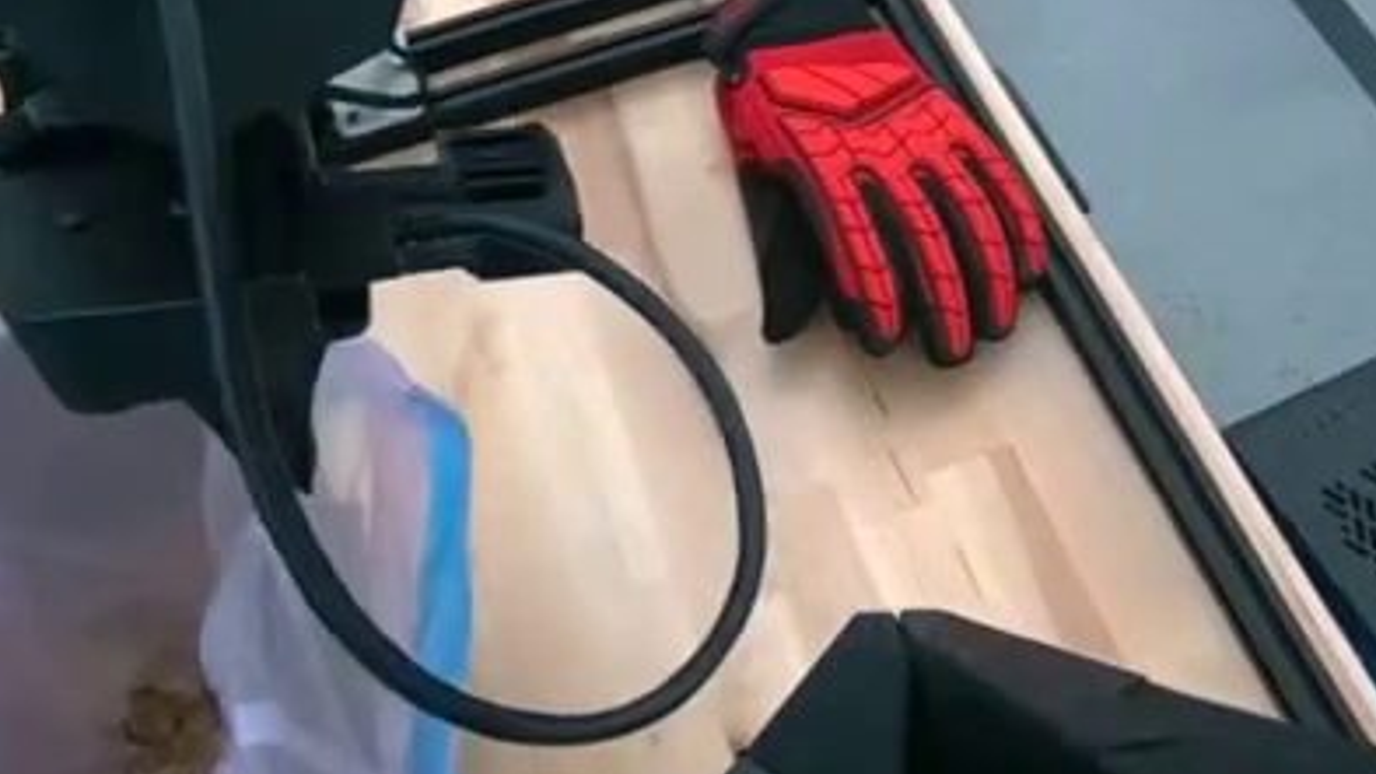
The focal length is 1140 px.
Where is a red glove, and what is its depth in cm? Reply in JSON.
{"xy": [894, 208], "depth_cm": 55.0}
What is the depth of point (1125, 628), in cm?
51.1
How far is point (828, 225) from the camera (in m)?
0.543
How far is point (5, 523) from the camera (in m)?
0.405
